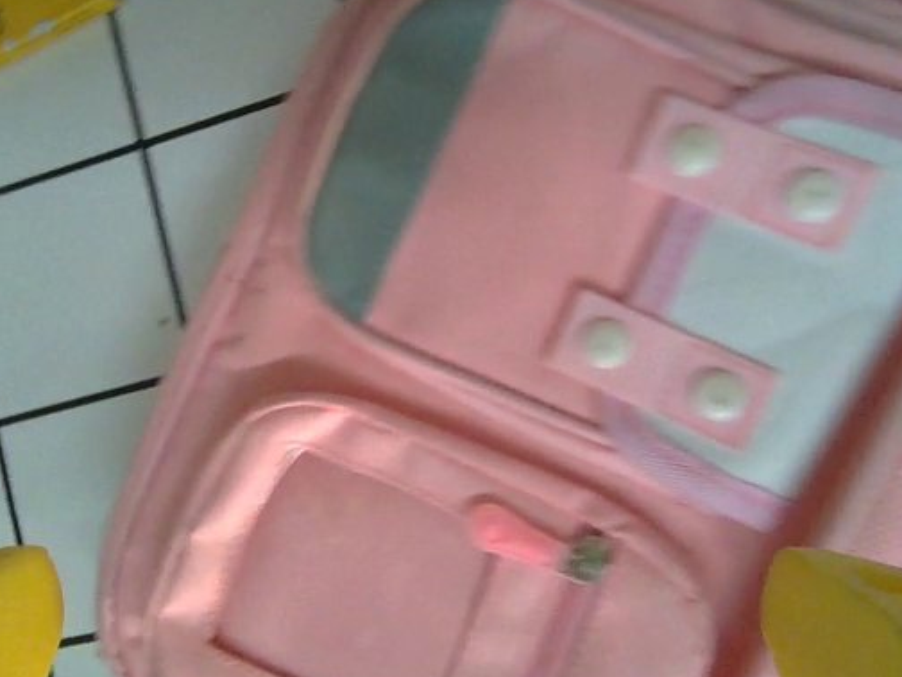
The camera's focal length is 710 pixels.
vertically in the picture, does the bag at (586, 316) go down or up to reach the pink buckle at (732, 167)?
up
Would a person carrying the pink buckle at (732, 167) over to the bag at (586, 316) have to move it toward the right or the left side of the photo?
left
Hey, can you tell me if the pink buckle at (732, 167) is wider than 40mm?
no
